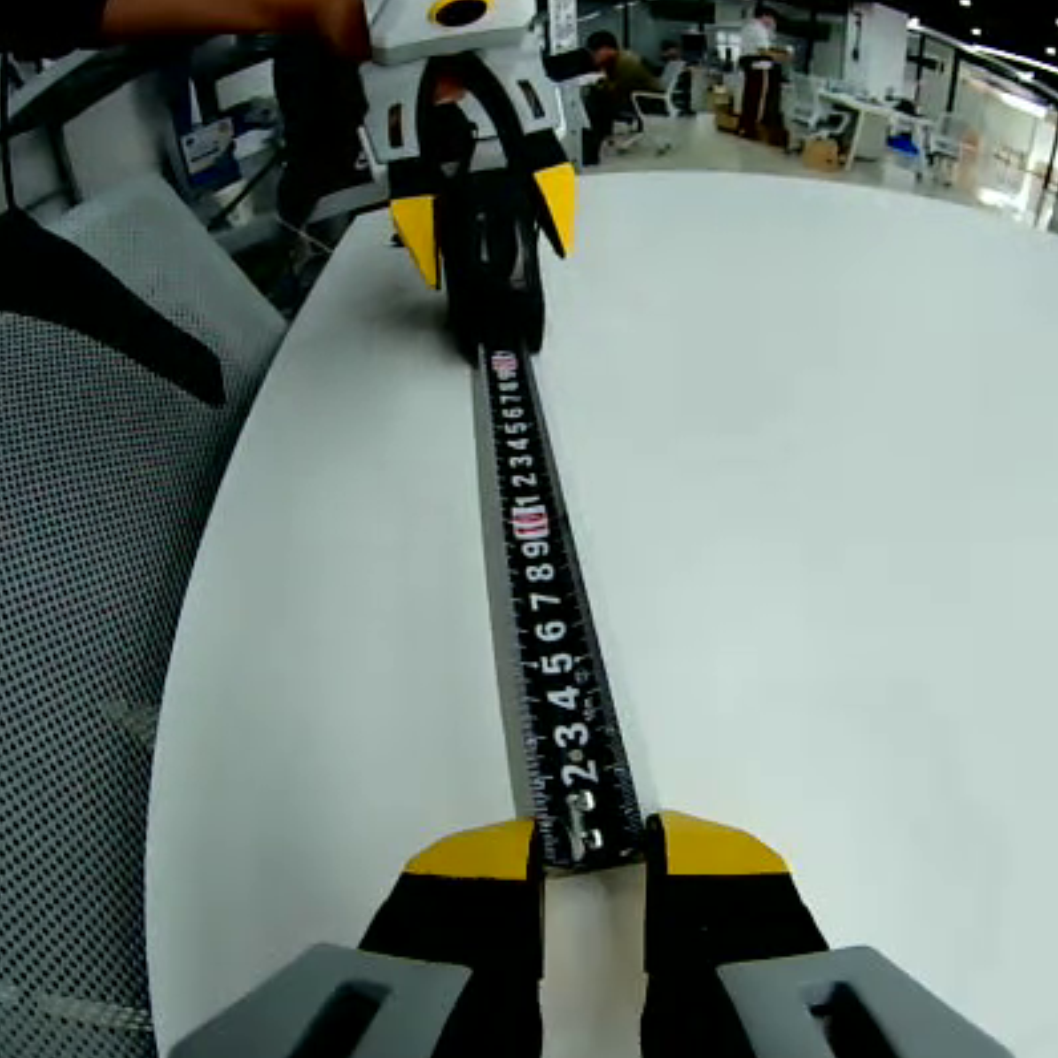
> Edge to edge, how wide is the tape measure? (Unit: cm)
approximately 2.7 cm
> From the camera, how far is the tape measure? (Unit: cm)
approximately 11.7 cm
